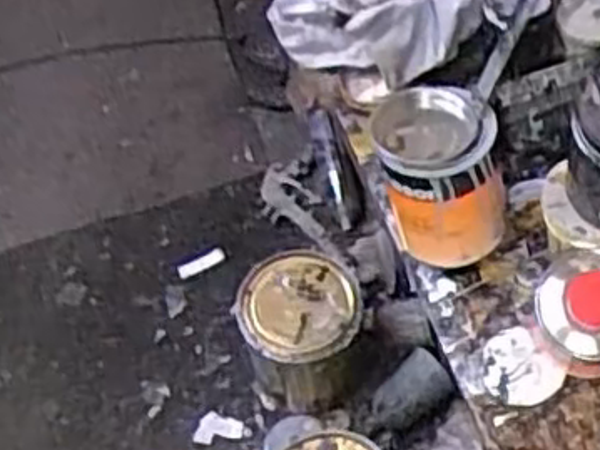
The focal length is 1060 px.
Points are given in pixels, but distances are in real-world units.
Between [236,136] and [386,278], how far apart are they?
1.451 feet

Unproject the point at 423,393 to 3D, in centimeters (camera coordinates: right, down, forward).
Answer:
(17.8, 24.6, 152.6)

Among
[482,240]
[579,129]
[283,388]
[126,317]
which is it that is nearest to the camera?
[579,129]

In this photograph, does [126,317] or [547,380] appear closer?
[547,380]

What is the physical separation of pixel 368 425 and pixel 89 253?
56.9cm

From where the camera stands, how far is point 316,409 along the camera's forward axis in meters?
1.582

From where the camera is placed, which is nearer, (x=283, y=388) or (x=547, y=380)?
(x=547, y=380)

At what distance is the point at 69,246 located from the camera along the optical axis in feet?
6.014

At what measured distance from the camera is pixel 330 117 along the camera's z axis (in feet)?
5.881

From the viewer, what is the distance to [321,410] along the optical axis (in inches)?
62.15

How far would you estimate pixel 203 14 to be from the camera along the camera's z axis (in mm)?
2118

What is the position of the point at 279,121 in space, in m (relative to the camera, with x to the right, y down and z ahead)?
(-0.030, -0.181, 1.914)

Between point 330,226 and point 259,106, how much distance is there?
30.8cm

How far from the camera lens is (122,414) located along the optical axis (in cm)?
165.5

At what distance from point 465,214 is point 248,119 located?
3.443 ft

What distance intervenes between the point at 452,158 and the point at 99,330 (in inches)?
37.64

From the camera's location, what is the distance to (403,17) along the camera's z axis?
109.4cm

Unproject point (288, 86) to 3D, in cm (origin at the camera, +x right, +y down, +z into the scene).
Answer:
(-1.6, -24.3, 192.0)

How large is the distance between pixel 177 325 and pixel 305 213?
0.274 m

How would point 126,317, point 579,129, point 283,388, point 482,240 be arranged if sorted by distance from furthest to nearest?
1. point 126,317
2. point 283,388
3. point 482,240
4. point 579,129

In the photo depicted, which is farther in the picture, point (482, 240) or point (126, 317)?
point (126, 317)

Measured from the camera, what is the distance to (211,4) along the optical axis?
2.122 m

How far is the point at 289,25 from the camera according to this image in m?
1.201
